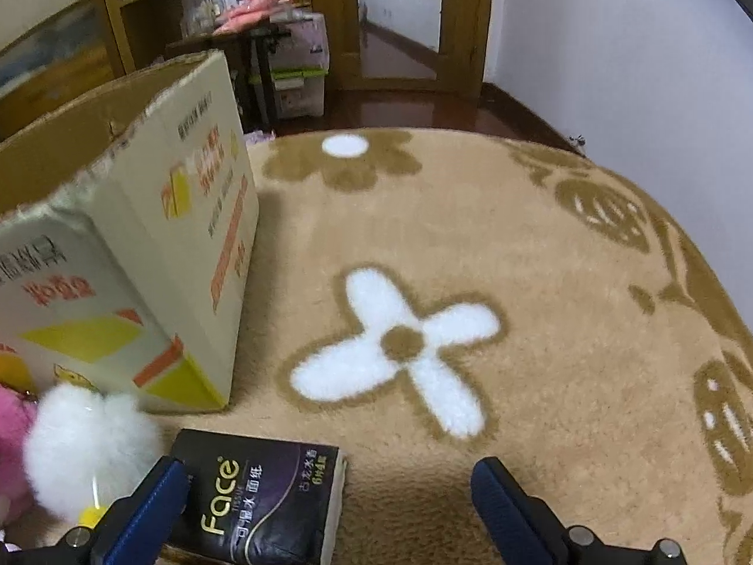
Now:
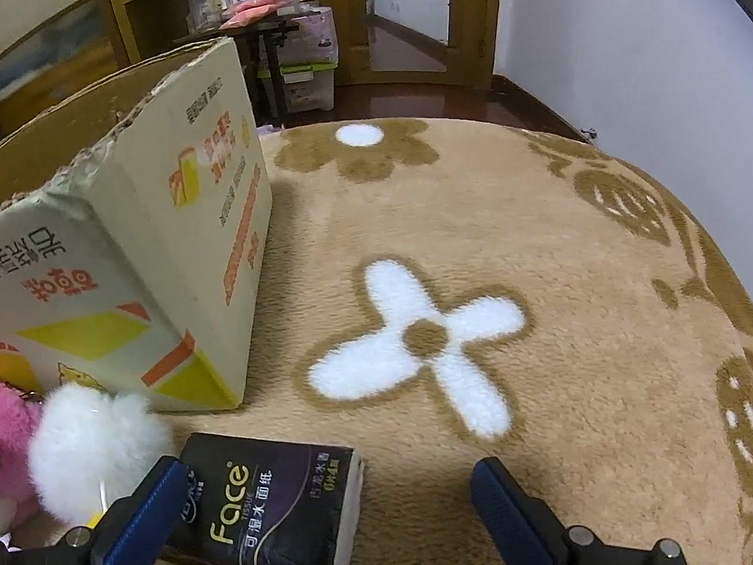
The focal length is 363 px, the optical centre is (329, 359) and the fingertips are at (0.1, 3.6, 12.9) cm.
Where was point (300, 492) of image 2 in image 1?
[289, 486]
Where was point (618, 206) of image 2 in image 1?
[598, 214]
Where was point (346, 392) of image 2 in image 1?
[327, 394]
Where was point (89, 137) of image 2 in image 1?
[87, 150]
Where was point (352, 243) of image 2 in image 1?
[335, 251]
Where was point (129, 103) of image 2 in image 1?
[124, 115]
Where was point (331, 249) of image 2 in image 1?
[315, 257]
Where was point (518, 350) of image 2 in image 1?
[492, 354]
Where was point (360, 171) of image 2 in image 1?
[346, 181]
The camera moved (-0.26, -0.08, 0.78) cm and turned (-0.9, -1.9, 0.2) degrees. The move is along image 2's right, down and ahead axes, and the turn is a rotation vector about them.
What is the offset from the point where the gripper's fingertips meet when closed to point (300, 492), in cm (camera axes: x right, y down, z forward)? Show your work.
Same point in image 1: (289, 486)
Lens distortion: small
Corrected for the turn = (289, 486) rotated by (0.9, 1.9, -0.2) degrees = (302, 479)
Shift in y = 479 - 492 = -13 px
Pixels from centre = 479 - 359 = 120 px
Depth = (focal length · move down - pixels from centre · move ahead) / shift = (363 · (-0.08) - 120 · 0.78) / (-13) = (-29.04 - 93.6) / (-13) = -122.64 / (-13) = 9.4 cm
Right of the camera ≈ -0.8 cm
Down from the camera ≈ 3.7 cm
Offset = (right, down, depth) - fingertips = (-0.8, 3.7, 9.4) - (0.1, 3.6, 12.9) = (-0.9, 0.1, -3.5) cm
Between the fingers? maybe
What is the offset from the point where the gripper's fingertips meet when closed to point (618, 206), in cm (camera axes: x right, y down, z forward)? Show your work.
Same point in image 1: (598, 214)
Lens distortion: too large to triangulate
Depth ≈ 18.1 cm
Right of the camera ≈ 20.9 cm
Down from the camera ≈ -11.0 cm
Offset = (right, down, depth) - fingertips = (20.9, -11.0, 18.1) - (0.1, 3.6, 12.9) = (20.8, -14.6, 5.2) cm
Between the fingers? no
